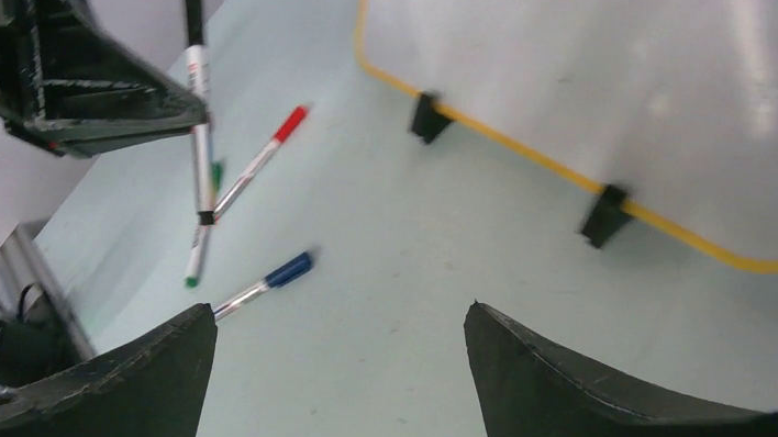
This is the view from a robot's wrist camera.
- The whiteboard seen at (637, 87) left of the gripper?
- nope
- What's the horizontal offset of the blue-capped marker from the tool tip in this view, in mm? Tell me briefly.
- 34 mm to the left, more or less.
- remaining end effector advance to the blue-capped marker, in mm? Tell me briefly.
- 146 mm more.
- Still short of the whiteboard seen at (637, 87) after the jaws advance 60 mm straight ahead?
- yep
